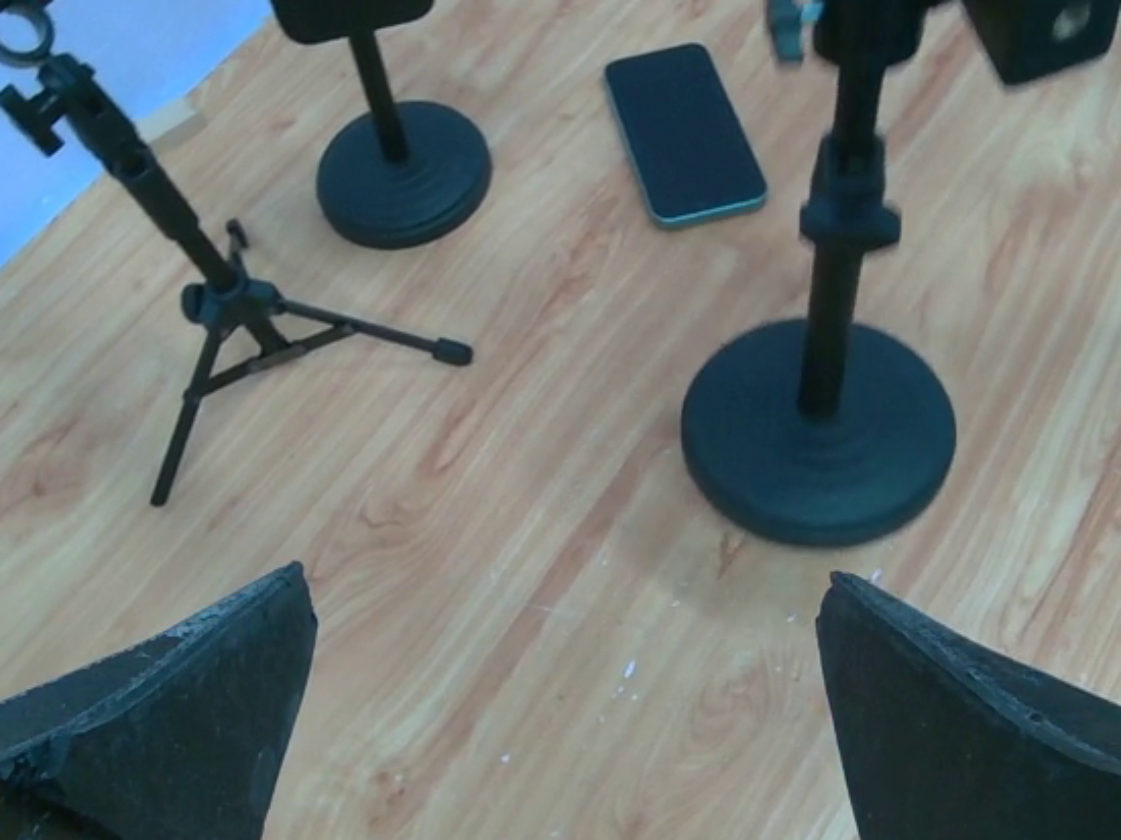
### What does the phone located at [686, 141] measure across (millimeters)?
71

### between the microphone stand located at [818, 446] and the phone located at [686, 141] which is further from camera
phone

